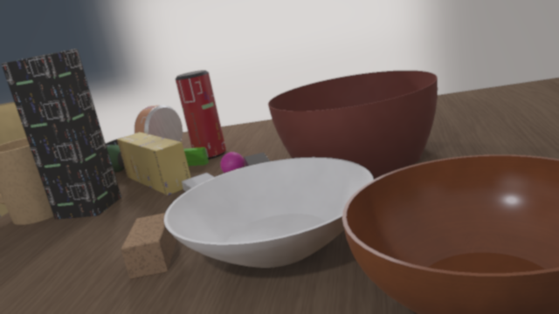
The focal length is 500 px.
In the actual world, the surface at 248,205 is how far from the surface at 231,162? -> about 155 millimeters
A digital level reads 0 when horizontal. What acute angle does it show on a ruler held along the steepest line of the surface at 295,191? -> about 41 degrees
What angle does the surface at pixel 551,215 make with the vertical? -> about 38 degrees
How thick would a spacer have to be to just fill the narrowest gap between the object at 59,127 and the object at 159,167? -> about 40 millimeters
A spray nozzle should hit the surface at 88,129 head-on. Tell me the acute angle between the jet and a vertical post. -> about 90 degrees
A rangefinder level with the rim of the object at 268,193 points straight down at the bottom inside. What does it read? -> about 43 millimeters
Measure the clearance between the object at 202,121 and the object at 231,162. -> about 93 millimeters
